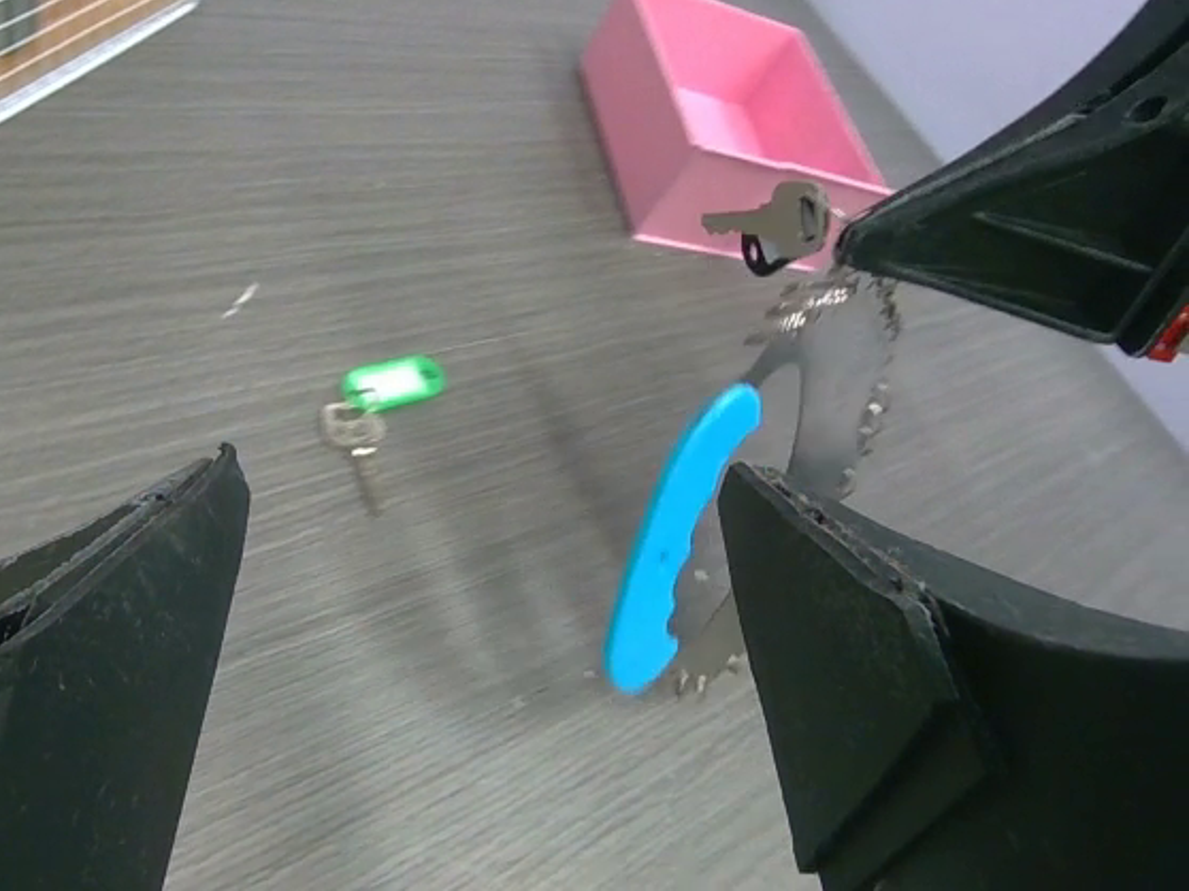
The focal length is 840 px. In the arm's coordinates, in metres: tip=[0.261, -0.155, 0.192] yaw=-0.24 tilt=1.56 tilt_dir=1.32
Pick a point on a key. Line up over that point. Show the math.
Key: at (352, 431)
Spot straight below the gripper: (290, 744)
Error right in the picture ≈ 0.005 m
Error up in the picture ≈ 0.123 m
Picture right, in the arm's axes = (cos(yaw), sin(yaw)) = (cos(-0.24), sin(-0.24)) = (0.971, -0.238)
Picture up, in the arm's axes = (-sin(yaw), cos(yaw)) = (0.238, 0.971)
Move = error right * picture right + error up * picture up = 0.005 * (0.971, -0.238) + 0.123 * (0.238, 0.971) = (0.034, 0.118) m
Target = tip + move = (0.261, -0.155) + (0.034, 0.118) = (0.295, -0.037) m
Length of the move = sqrt(0.034^2 + 0.118^2) = 0.123 m
Lined up before the move (within 0.02 m)? 0.123 >= 0.02, so no
